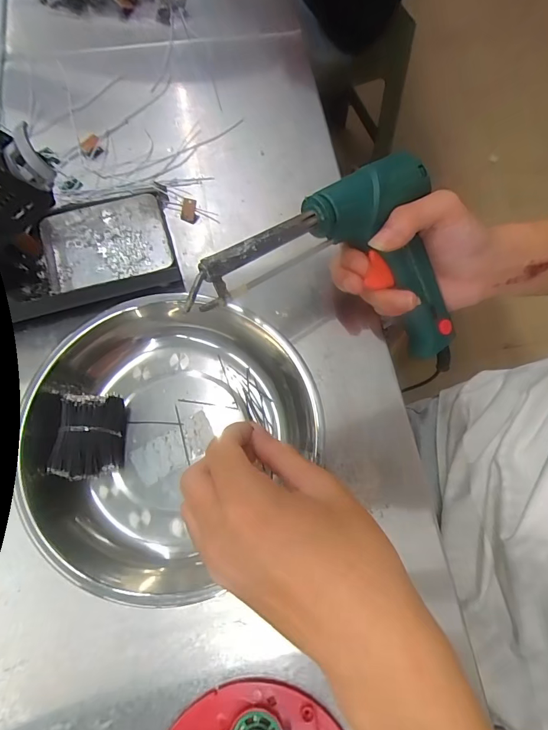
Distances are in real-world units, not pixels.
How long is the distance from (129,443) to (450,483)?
0.922 ft

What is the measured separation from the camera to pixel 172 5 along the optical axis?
0.41 meters

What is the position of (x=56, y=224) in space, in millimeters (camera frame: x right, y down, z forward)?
(-172, -111, 320)

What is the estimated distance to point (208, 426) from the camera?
0.961 feet

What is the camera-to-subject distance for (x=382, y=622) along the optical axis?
16.6 cm

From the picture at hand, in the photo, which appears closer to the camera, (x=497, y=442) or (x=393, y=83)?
(x=497, y=442)

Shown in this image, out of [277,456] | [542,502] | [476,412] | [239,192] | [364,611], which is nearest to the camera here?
[364,611]

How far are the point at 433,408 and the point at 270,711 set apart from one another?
1.024ft

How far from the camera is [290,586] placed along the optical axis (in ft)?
0.56

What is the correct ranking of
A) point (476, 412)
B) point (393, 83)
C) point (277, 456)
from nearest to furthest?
point (277, 456) → point (476, 412) → point (393, 83)

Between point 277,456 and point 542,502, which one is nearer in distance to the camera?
point 277,456

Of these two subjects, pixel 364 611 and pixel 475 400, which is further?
pixel 475 400

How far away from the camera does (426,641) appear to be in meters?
0.17

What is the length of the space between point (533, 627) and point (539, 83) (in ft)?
5.53

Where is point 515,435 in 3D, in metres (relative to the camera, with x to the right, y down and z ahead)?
(0.210, 0.062, 0.353)

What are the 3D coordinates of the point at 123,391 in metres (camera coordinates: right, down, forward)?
(-0.111, 0.020, 0.298)

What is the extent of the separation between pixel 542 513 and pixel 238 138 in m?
0.39

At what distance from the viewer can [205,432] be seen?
0.29 meters

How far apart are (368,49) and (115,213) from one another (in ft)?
2.37

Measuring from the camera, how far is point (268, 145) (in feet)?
1.22

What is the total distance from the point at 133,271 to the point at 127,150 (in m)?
0.13

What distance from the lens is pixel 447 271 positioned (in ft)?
0.97

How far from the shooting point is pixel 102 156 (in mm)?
367
